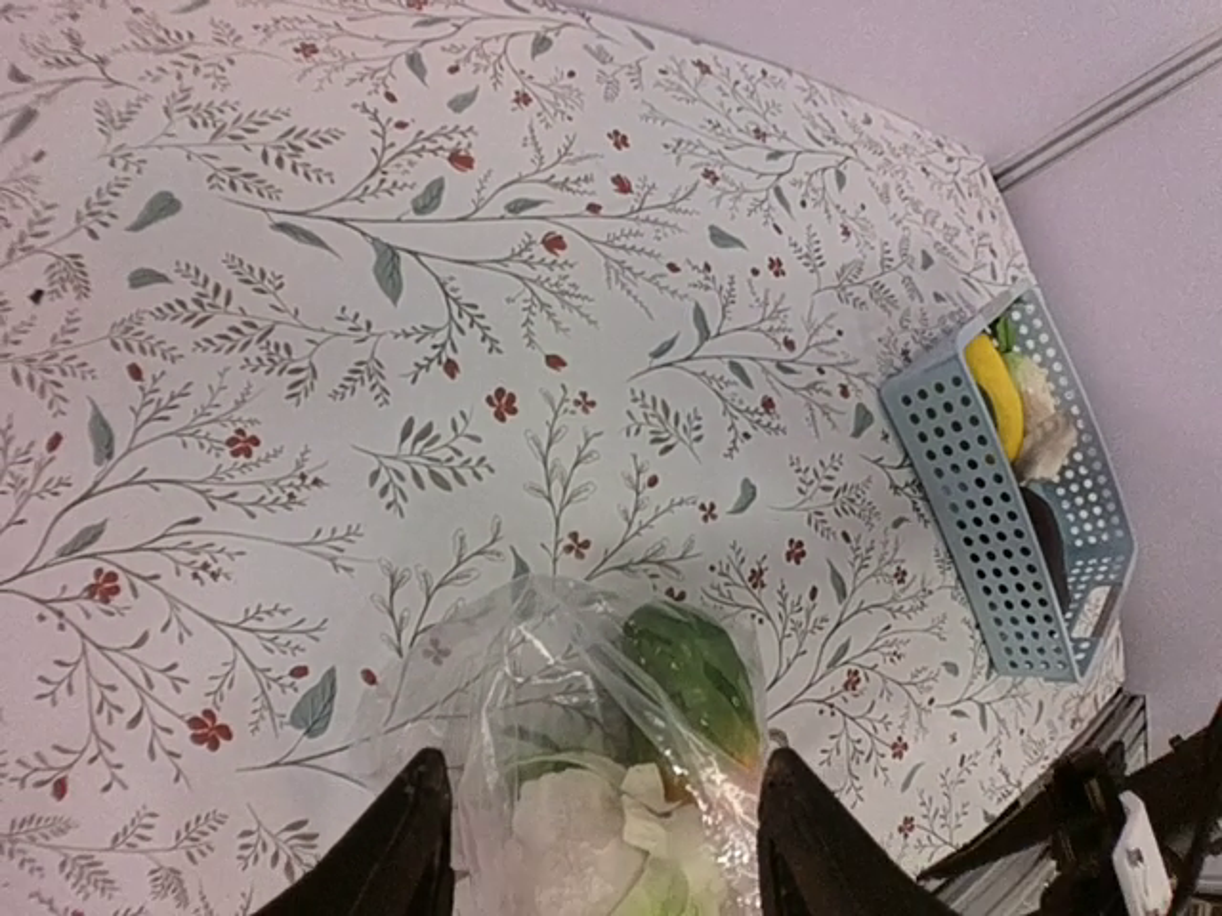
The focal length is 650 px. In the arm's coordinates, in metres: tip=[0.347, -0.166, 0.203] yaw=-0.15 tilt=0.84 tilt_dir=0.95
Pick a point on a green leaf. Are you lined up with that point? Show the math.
Green leaf: at (312, 714)
Spot straight below the gripper: (398, 684)
Error right in the picture ~ -0.038 m
Error up in the picture ~ -0.015 m
Picture right, in the arm's axes = (cos(yaw), sin(yaw)) = (cos(-0.15), sin(-0.15)) = (0.989, -0.149)
Picture up, in the arm's axes = (-sin(yaw), cos(yaw)) = (0.149, 0.989)
Move = error right * picture right + error up * picture up = -0.038 * (0.989, -0.149) + (-0.015) * (0.149, 0.989) = (-0.040, -0.009) m
Target = tip + move = (0.347, -0.166) + (-0.040, -0.009) = (0.307, -0.175) m
Distance to move = sqrt((-0.040)**2 + (-0.009)**2) = 0.041 m
Lined up (within 0.02 m)? 0.041 >= 0.02, so no
